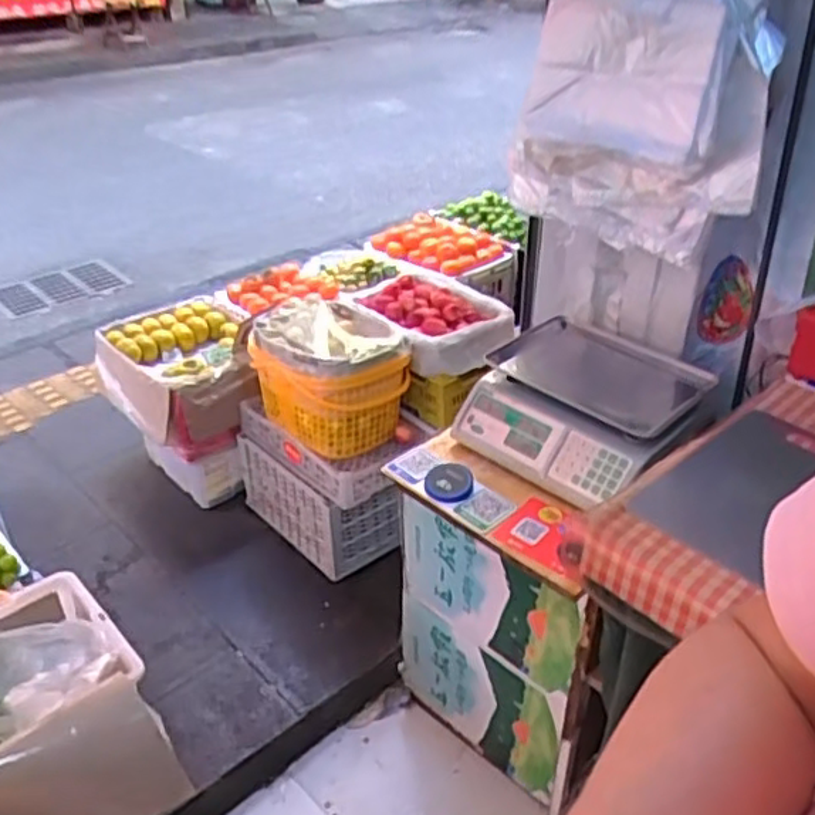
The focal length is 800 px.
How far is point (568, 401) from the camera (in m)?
1.324
